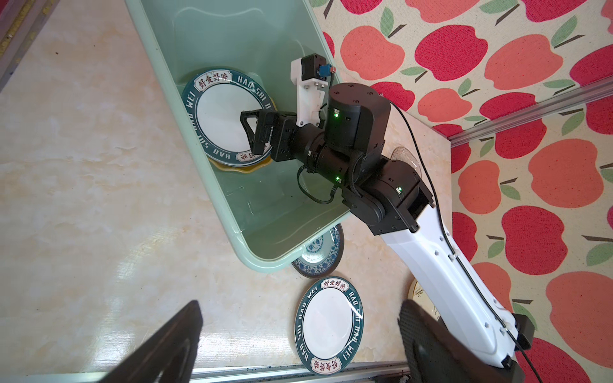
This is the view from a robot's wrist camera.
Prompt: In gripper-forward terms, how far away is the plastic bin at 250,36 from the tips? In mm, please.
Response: About 410 mm

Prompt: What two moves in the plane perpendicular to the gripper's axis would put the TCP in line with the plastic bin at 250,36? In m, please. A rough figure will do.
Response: 0.09 m to the left, 0.14 m up

